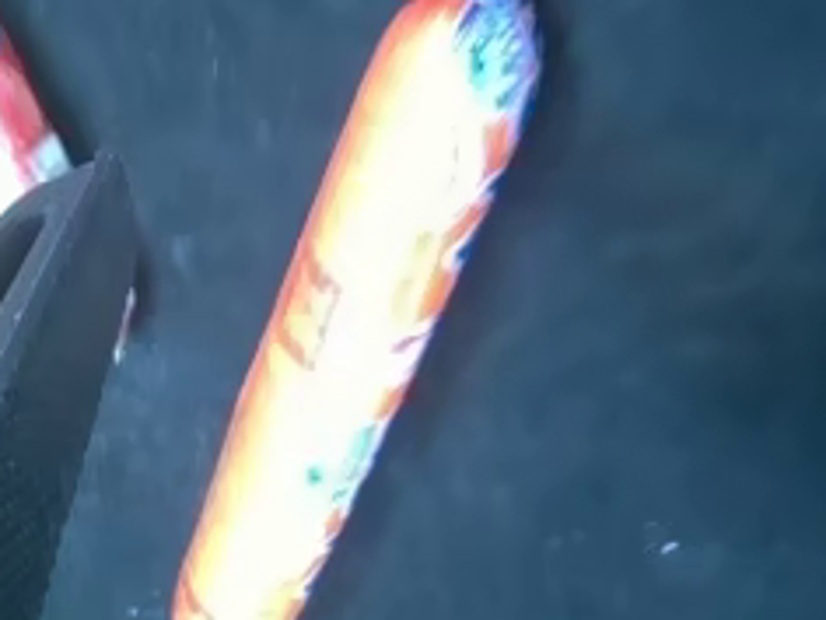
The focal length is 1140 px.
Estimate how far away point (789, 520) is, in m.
0.25
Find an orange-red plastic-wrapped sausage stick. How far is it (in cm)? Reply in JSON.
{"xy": [432, 134], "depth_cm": 18.8}
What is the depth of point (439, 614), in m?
0.28
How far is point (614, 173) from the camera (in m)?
0.21
